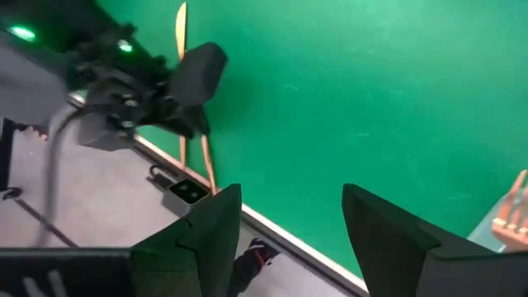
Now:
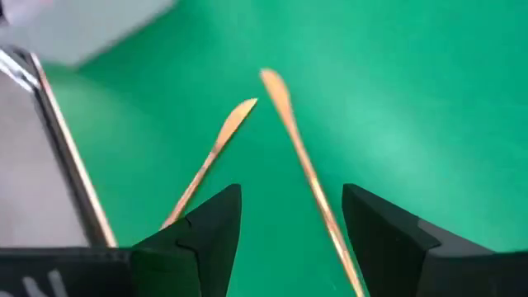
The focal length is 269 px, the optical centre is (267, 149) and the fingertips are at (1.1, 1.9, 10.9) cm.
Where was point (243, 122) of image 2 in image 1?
[187, 28]
